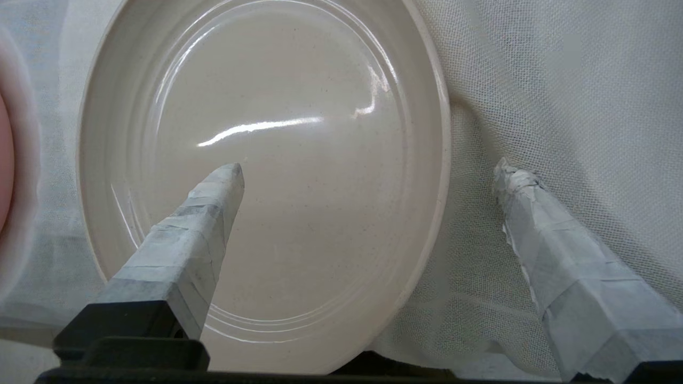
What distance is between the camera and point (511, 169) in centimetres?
12.3

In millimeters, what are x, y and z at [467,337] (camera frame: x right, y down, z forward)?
(57, 66, 158)

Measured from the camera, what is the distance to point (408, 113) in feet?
0.44

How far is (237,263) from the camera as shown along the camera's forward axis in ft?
0.52

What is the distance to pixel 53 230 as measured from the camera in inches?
8.83

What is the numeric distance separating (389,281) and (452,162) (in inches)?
2.03

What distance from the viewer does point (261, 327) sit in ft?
0.50

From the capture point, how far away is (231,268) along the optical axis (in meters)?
0.16

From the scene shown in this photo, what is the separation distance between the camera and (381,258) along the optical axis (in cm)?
13.5

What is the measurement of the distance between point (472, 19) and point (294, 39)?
0.246 ft

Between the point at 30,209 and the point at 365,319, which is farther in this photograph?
the point at 30,209

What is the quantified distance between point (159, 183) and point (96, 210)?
4.6 cm

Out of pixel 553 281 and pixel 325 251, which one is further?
pixel 325 251

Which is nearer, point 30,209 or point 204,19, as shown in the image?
point 204,19

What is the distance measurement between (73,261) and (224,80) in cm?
17.2

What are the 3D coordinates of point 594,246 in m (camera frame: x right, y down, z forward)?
(0.060, 0.013, 0.082)

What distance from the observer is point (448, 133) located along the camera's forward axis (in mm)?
118

